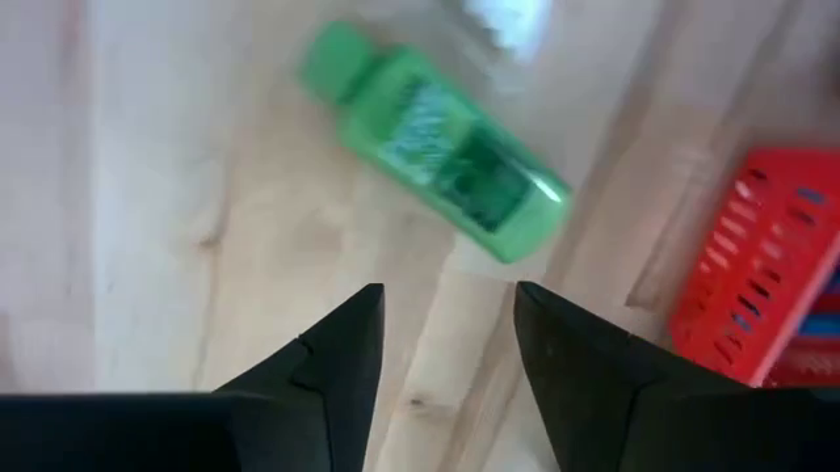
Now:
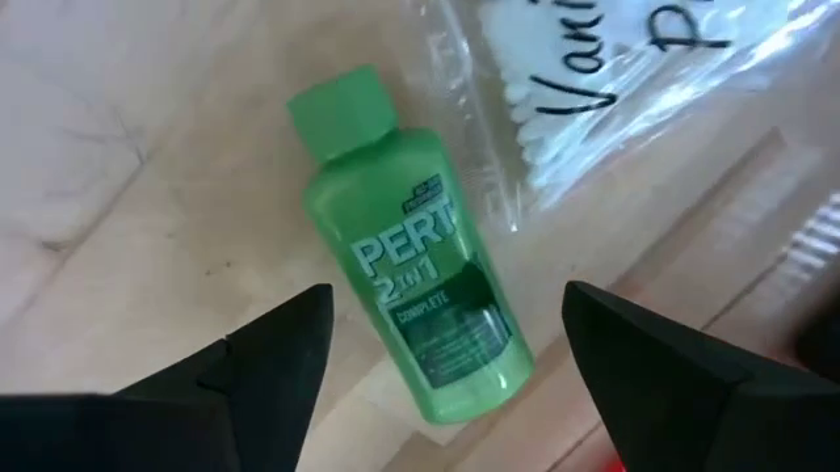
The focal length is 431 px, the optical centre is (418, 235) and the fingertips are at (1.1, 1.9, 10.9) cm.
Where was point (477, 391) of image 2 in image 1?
[525, 223]
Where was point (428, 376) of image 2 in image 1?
[485, 226]
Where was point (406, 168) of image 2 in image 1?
[392, 76]
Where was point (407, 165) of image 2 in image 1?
[392, 75]
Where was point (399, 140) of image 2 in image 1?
[384, 62]
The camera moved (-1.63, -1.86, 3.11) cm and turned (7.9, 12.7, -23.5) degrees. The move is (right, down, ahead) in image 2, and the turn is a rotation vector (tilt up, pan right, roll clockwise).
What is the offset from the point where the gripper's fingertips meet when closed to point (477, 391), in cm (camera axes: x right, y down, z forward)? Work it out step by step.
Same point in image 1: (525, 223)
Lens distortion: small
With the camera's turn undone = (525, 223) rotated by (-7.9, -12.7, 23.5) degrees = (414, 305)
Parallax in y = 305 − 391 = -86 px
Pixels from centre = 305 − 235 = 70 px
Depth = (focal length × move down − pixels from centre × move ahead) / parallax = (431 × (-1.86) − 70 × 3.11) / (-86) = (-801.66 − 217.7) / (-86) = -1019.36 / (-86) = 11.9 cm
Right of the camera = (x − centre x) × depth / focal length = (477 − 418) × 11.9 / 431 = 1.6 cm
Down from the camera = (y − centre y) × depth / focal length = (391 − 235) × 11.9 / 431 = 4.3 cm
From the fingertips = (right, down, depth) − fingertips = (1.6, 4.3, 11.9) − (1.1, 1.9, 10.9) = (0.5, 2.4, 1.0) cm
Between the fingers? no
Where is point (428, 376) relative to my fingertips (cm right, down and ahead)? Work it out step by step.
Same point in image 1: (485, 226)
Lens distortion: small
With the camera's turn undone = (485, 226) rotated by (-7.9, -12.7, 23.5) degrees = (377, 292)
Parallax in y = 292 − 376 = -84 px
Pixels from centre = 292 − 235 = 57 px
Depth = (focal length × move down − pixels from centre × move ahead) / parallax = (431 × (-1.86) − 57 × 3.11) / (-84) = (-801.66 − 177.27) / (-84) = -978.93 / (-84) = 11.7 cm
Right of the camera = (x − centre x) × depth / focal length = (428 − 418) × 11.7 / 431 = 0.3 cm
Down from the camera = (y − centre y) × depth / focal length = (376 − 235) × 11.7 / 431 = 3.8 cm
From the fingertips = (right, down, depth) − fingertips = (0.3, 3.8, 11.7) − (1.1, 1.9, 10.9) = (-0.8, 1.9, 0.8) cm
Between the fingers? no
